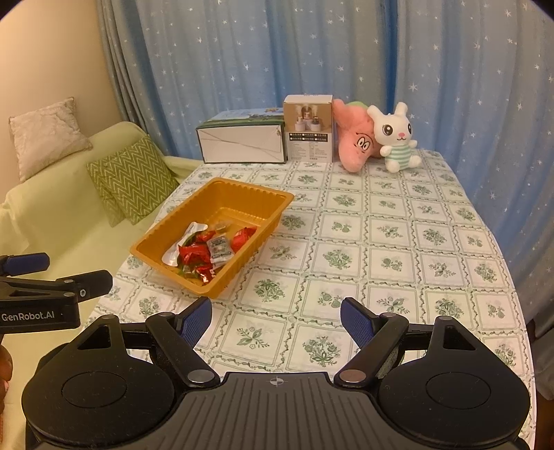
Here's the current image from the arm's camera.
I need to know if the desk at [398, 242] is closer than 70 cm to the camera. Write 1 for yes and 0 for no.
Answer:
1
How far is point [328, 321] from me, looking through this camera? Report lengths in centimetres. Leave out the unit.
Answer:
36.9
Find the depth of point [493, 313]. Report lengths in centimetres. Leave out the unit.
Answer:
31.3
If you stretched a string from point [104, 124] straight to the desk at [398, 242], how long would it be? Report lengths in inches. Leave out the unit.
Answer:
69.5
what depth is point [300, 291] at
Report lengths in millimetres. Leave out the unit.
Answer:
416
